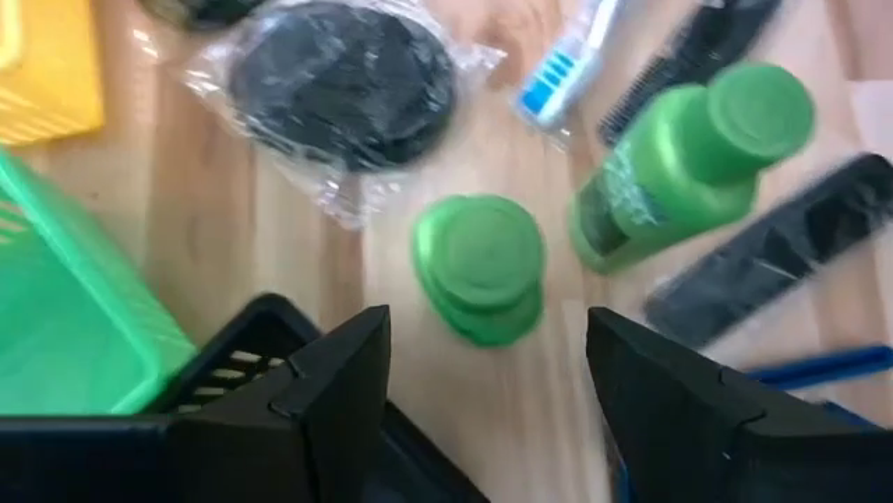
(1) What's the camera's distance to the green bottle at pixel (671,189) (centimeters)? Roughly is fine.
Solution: The camera is 11 centimeters from the green bottle at pixel (671,189).
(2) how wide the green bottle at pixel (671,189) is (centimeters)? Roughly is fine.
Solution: Maybe 4 centimeters.
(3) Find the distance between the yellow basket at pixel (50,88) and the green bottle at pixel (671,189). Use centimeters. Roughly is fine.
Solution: Approximately 21 centimeters.
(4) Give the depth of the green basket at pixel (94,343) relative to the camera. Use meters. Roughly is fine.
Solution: The camera is 0.17 meters from the green basket at pixel (94,343).
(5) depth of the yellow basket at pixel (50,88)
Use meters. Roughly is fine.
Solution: Roughly 0.16 meters.
